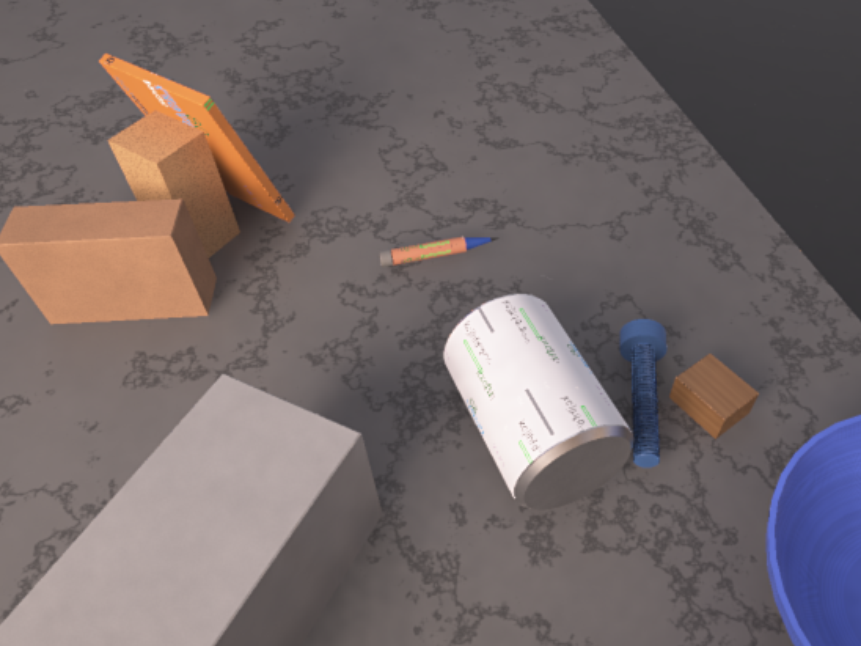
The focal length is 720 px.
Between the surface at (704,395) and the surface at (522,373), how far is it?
13 centimetres.
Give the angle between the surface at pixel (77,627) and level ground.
0 degrees.
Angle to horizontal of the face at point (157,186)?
89 degrees.
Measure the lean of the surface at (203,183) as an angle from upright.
0 degrees.
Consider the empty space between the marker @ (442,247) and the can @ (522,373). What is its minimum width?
11 centimetres.
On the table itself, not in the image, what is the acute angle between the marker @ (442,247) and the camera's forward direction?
83 degrees.
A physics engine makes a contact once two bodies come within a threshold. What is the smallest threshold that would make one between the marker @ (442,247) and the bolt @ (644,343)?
13 centimetres.
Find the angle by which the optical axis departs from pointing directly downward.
41 degrees.
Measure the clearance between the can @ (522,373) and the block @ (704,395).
6 centimetres.
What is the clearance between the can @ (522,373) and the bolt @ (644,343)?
1 centimetre.
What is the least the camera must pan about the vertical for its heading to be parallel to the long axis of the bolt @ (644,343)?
14 degrees.
